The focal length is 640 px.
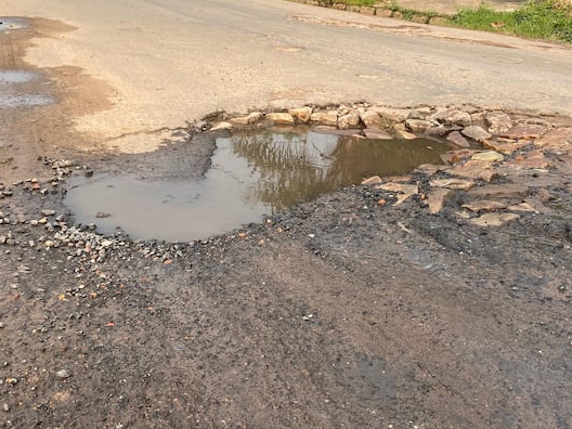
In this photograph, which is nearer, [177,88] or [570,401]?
[570,401]

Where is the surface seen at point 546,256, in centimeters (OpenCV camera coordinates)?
(136, 22, 333)

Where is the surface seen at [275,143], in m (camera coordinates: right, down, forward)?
(-0.09, -0.59, 5.29)

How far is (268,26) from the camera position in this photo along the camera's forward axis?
12.0m

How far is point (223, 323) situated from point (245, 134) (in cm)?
293

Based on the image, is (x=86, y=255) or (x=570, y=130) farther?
(x=570, y=130)

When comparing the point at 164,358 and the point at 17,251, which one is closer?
the point at 164,358

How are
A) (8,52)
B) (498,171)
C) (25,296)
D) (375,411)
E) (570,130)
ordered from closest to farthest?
(375,411) → (25,296) → (498,171) → (570,130) → (8,52)

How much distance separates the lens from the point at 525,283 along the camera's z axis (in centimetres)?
308

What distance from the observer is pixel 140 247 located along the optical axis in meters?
3.34

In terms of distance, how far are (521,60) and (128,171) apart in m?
7.16

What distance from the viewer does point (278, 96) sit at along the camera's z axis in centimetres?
643

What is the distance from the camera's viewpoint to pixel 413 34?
12399mm

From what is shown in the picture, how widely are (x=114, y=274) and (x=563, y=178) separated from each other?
3128mm

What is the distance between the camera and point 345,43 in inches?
401

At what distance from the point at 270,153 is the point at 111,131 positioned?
1.32m

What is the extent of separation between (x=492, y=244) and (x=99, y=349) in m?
2.11

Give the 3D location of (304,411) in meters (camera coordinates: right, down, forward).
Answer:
(0.07, 0.68, 2.23)

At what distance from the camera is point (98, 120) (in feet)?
18.0

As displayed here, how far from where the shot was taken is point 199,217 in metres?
3.83

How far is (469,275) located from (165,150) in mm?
2633

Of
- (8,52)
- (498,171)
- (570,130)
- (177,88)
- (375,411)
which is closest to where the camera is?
(375,411)

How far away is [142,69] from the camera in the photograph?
7539 millimetres
